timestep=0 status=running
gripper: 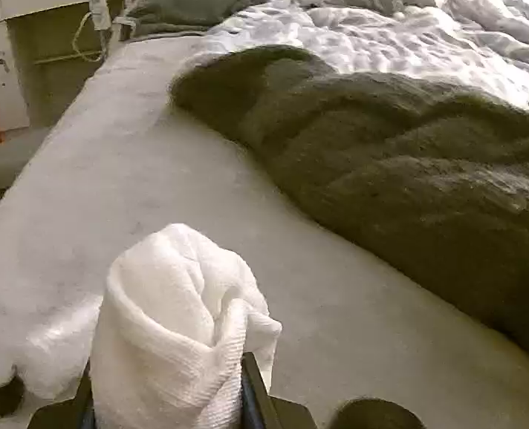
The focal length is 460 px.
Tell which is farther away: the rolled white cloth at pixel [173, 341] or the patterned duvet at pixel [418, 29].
the patterned duvet
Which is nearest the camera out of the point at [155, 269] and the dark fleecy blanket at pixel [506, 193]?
the point at [155, 269]
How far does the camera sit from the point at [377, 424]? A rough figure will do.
~19 cm
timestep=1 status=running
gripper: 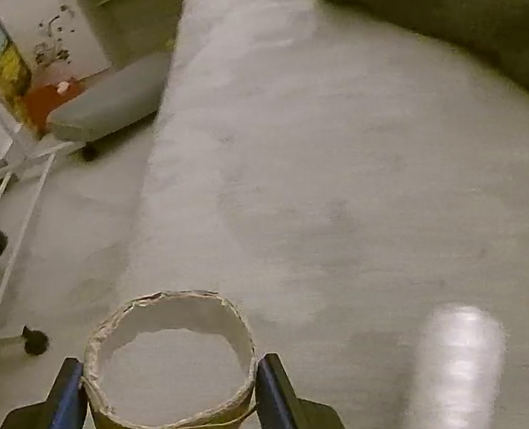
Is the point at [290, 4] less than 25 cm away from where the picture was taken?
no
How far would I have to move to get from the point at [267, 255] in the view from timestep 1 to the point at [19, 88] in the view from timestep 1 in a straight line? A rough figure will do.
~151 cm
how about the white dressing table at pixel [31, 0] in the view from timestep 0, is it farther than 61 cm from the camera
yes
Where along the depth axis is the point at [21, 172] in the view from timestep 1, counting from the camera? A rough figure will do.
~127 cm
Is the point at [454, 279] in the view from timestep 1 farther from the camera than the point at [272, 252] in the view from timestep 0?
no
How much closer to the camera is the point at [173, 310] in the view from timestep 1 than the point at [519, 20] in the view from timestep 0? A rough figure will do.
94 cm
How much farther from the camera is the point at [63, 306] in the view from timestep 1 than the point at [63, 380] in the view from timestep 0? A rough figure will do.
66 cm
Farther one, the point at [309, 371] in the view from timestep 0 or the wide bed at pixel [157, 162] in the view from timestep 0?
the wide bed at pixel [157, 162] in the view from timestep 0
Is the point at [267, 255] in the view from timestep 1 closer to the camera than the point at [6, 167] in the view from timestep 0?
yes
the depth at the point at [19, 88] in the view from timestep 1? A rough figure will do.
~140 cm
